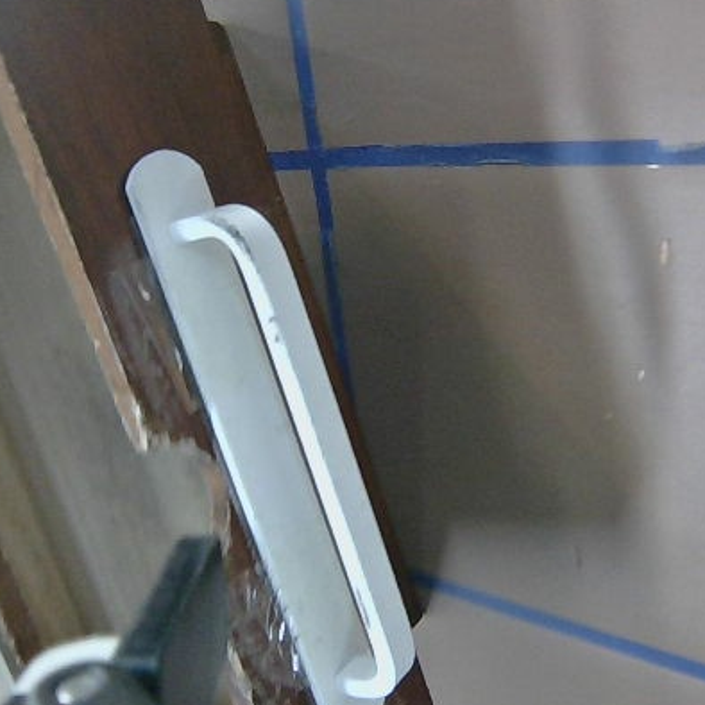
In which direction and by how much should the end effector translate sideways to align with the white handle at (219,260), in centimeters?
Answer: 7.2 centimeters to the left
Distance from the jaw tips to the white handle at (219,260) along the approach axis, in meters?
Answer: approximately 0.100 meters
